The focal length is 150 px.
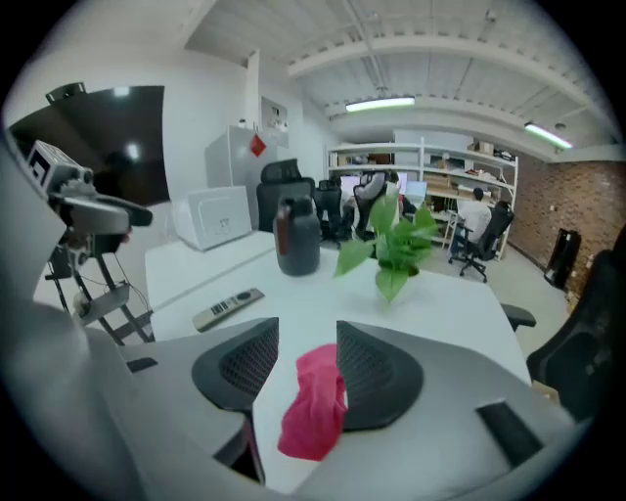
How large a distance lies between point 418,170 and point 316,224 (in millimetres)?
2905

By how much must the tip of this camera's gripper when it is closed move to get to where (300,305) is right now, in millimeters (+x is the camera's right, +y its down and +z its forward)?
(-11, 76, 213)

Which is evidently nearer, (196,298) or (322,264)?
(196,298)

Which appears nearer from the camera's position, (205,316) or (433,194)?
(205,316)

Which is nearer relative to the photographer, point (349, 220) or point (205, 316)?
point (205, 316)

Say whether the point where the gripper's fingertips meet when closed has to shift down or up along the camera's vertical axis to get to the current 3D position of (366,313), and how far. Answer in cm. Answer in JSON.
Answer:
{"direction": "down", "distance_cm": 8.4}

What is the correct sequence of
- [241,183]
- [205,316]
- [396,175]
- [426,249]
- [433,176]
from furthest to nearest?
[433,176]
[396,175]
[241,183]
[205,316]
[426,249]

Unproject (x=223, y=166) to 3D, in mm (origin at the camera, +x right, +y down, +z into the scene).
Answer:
(-701, -672, 1022)

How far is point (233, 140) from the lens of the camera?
906mm

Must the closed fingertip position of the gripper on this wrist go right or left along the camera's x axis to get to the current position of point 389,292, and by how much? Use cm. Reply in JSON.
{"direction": "right", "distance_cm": 14.5}

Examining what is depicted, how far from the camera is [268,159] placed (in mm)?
1207

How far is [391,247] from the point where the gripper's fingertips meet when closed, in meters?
0.226

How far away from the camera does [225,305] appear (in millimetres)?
291

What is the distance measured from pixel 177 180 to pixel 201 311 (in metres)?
1.464

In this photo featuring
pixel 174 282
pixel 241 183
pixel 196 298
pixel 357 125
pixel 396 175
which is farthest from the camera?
pixel 357 125

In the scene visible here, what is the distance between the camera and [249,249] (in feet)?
1.981

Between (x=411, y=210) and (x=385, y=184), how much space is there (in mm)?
573

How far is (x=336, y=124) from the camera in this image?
2852 millimetres

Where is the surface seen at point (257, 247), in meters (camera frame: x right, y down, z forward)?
(-0.221, -0.006, 0.618)

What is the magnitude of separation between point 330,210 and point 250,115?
1663mm

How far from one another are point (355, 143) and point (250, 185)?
13.565 feet

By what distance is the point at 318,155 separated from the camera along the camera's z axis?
2659 millimetres

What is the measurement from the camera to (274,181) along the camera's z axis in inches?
42.50

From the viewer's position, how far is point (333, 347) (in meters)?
0.199

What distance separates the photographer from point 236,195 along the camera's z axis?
654 mm

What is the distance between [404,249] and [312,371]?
243 mm

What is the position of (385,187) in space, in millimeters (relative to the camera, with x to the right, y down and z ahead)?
(751, -598, 1286)
